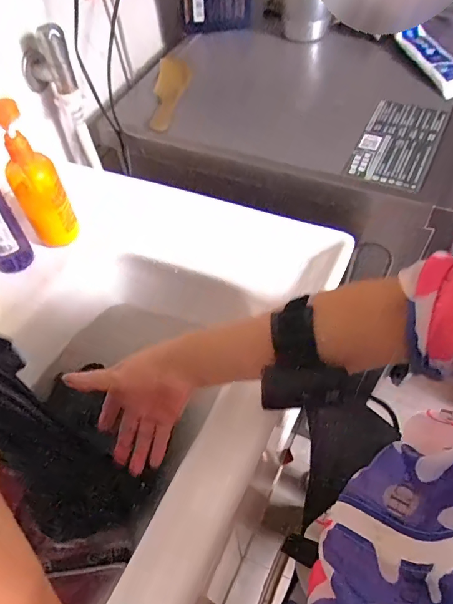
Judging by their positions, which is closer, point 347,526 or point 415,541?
point 415,541

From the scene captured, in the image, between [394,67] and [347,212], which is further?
[394,67]

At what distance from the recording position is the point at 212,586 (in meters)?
0.903

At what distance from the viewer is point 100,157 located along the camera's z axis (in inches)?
27.05

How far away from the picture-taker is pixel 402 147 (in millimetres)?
582

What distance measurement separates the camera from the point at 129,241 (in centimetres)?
65.9

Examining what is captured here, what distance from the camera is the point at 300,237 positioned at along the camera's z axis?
560mm

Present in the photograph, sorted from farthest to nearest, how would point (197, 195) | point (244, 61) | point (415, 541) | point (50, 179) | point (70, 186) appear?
1. point (244, 61)
2. point (70, 186)
3. point (197, 195)
4. point (50, 179)
5. point (415, 541)

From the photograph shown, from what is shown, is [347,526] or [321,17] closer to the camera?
[347,526]

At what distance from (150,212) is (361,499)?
0.480 meters

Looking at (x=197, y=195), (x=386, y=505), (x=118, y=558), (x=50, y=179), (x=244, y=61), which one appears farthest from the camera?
(x=244, y=61)

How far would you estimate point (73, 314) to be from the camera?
632 mm

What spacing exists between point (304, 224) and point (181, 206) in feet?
0.581

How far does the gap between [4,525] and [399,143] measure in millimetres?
608

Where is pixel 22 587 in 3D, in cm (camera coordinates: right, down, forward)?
(-10.6, 14.8, 19.0)

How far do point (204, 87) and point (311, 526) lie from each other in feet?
2.761

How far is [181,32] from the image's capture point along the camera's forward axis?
2.792 ft

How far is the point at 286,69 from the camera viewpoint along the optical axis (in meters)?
0.832

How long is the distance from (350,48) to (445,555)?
743 mm

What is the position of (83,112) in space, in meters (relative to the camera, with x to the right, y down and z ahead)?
(-0.203, -0.258, 0.649)

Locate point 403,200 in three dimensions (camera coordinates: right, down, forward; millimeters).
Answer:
(210, -112, 524)

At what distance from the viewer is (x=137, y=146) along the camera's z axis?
667 mm

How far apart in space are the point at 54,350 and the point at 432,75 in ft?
2.261
